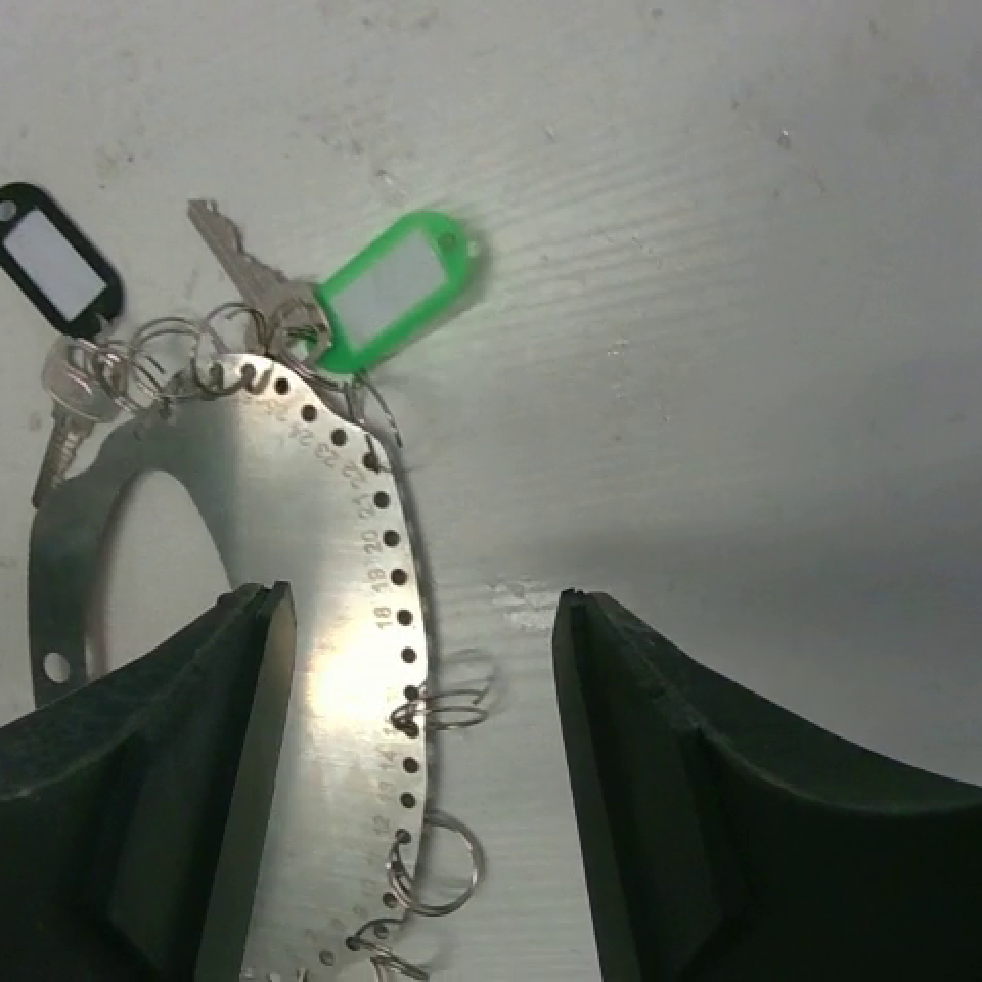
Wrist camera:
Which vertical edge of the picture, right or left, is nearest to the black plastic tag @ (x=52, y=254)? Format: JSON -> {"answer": "left"}
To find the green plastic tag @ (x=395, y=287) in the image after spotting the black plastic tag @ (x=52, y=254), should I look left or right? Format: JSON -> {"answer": "right"}
